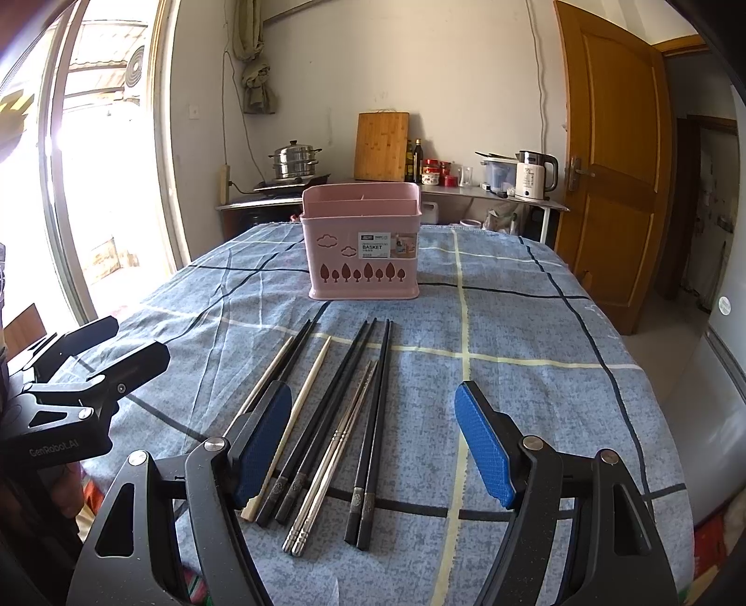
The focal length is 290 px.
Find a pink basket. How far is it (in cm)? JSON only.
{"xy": [361, 230], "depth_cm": 32.3}
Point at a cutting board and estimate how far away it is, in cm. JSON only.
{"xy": [382, 131], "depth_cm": 140.5}
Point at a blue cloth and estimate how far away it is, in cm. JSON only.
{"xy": [501, 316], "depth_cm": 31.2}
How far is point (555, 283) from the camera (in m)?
0.385
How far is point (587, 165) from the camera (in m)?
0.956
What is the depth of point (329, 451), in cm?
18.1
